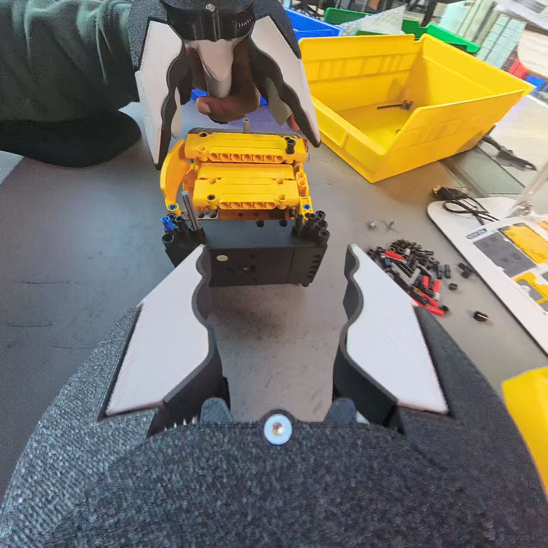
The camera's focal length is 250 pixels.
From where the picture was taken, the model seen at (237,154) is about 17 centimeters away.
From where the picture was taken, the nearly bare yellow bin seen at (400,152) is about 30 centimeters away.
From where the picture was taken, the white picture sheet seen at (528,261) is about 26 centimeters away.
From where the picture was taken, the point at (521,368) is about 20 centimeters away.
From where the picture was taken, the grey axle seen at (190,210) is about 14 centimeters away.
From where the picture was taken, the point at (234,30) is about 19 centimeters away.
